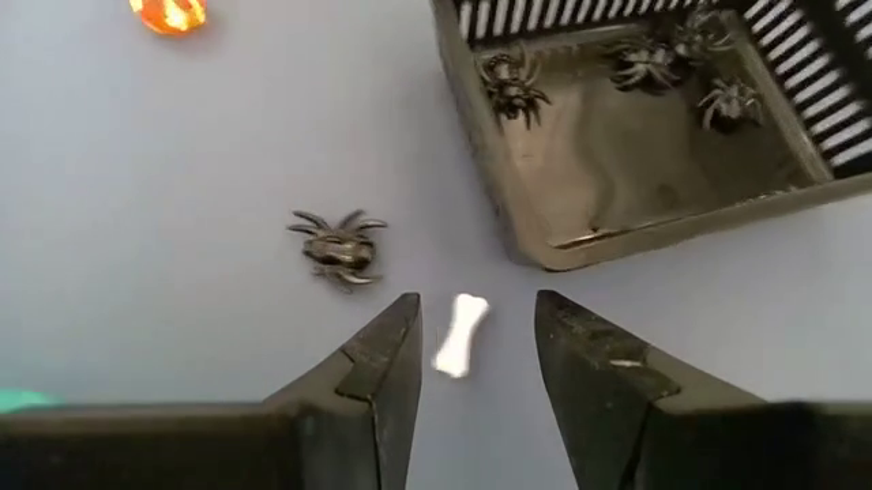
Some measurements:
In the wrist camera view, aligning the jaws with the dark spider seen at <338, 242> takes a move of 4.1 centimeters to the left and 0.6 centimeters up.
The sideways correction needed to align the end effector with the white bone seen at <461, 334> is 0.2 centimeters to the left.
